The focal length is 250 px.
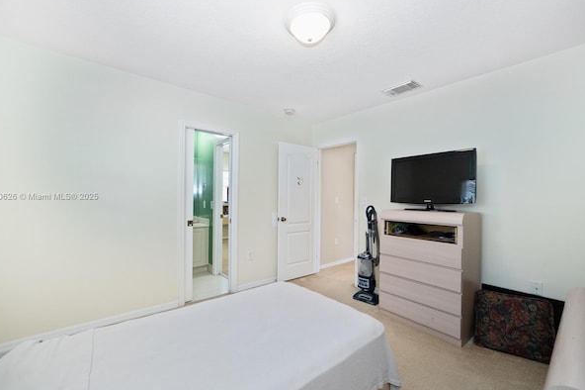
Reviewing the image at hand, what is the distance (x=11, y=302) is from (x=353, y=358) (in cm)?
275

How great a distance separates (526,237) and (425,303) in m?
1.06

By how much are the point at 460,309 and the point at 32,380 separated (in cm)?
275

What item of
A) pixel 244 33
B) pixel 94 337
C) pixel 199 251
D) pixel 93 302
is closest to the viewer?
pixel 94 337

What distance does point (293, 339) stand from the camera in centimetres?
121

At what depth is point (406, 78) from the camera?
8.51 ft

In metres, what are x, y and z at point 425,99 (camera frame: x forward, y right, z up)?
(2.93, 1.55, 1.11)

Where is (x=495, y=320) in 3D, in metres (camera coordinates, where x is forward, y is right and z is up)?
(2.15, 1.75, -1.08)

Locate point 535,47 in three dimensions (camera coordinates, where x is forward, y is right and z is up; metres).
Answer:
(2.05, 1.96, 1.20)

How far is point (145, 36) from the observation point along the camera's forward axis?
6.26 feet

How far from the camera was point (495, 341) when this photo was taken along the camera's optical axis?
213 cm

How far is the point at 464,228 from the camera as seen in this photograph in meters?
2.18

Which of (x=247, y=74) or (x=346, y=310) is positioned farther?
(x=247, y=74)

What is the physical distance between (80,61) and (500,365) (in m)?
4.39

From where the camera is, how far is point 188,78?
103 inches

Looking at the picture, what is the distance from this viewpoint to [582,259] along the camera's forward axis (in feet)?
6.60

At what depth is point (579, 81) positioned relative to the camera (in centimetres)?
205

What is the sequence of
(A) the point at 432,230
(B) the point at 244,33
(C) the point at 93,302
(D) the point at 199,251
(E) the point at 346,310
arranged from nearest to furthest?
(E) the point at 346,310, (B) the point at 244,33, (C) the point at 93,302, (A) the point at 432,230, (D) the point at 199,251

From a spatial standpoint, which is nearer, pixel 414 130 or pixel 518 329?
pixel 518 329

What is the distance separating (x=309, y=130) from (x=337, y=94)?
1280 mm

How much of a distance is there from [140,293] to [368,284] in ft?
8.66

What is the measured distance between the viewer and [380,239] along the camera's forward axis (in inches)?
108

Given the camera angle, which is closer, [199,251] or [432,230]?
[432,230]
